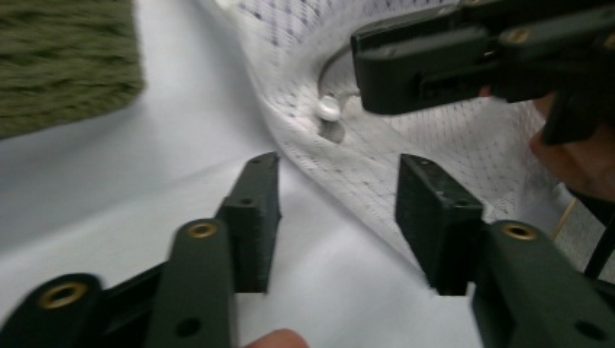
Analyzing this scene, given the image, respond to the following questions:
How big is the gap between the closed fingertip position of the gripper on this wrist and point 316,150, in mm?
25

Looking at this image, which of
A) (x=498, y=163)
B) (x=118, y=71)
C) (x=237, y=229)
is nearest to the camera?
(x=237, y=229)

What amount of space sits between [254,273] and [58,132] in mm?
89

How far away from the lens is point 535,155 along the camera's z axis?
158 millimetres

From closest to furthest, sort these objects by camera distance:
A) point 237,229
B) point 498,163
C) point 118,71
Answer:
point 237,229 < point 118,71 < point 498,163

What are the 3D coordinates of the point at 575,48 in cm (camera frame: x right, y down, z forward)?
(7.7, -3.6, 9.0)

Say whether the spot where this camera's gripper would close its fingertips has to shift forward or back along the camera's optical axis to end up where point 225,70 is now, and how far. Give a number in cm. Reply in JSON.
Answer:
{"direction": "forward", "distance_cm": 3.5}

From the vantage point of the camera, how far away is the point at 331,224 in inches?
5.01

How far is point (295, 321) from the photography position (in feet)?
0.34

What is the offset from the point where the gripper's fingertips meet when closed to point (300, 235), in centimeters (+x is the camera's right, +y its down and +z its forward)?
(-1.2, 2.1, 0.9)

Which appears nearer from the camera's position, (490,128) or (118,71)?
(118,71)

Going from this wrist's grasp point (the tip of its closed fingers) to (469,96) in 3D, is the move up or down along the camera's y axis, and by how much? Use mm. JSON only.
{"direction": "up", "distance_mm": 28}

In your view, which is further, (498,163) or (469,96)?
(498,163)

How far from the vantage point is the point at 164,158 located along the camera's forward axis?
11.6 cm

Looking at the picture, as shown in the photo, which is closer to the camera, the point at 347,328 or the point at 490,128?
the point at 347,328

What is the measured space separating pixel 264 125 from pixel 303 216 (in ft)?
0.15

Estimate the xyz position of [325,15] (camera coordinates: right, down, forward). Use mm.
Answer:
(8, -70, 137)

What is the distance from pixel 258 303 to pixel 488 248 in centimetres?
7.1

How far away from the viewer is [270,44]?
130mm

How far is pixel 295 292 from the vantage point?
0.11 metres

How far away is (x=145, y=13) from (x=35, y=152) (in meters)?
0.08

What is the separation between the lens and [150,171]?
4.38 inches

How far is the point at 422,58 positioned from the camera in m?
0.10

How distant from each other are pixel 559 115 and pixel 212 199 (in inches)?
5.03

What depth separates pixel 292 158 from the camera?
13.3 centimetres

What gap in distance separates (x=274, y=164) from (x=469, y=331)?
105 mm

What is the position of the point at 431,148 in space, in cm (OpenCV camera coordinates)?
(6.5, -1.3, 16.4)
